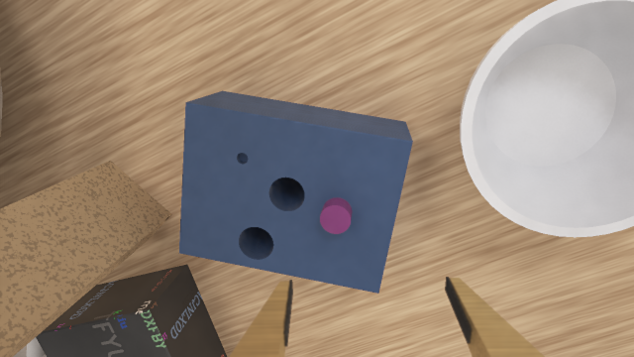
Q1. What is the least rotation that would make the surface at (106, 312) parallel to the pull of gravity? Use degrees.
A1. 0 degrees

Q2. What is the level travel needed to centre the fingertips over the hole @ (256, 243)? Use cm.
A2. 5.8 cm

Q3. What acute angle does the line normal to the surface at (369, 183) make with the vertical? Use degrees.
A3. 0 degrees

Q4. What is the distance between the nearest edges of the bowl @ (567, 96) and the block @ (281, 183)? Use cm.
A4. 1.8 cm

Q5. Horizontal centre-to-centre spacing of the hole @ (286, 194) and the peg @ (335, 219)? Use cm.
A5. 2.3 cm

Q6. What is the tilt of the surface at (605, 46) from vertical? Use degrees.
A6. 28 degrees

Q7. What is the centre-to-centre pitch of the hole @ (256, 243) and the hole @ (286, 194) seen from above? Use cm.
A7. 2.9 cm

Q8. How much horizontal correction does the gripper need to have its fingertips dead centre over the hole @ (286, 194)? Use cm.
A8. 3.7 cm

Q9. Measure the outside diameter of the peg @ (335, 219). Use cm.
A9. 1.3 cm

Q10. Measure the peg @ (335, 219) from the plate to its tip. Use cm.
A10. 0.9 cm

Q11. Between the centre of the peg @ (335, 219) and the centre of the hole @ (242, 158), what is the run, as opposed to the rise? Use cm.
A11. 4.7 cm

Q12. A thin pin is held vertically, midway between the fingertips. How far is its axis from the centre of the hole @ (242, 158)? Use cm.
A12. 5.8 cm

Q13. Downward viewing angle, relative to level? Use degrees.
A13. 71 degrees

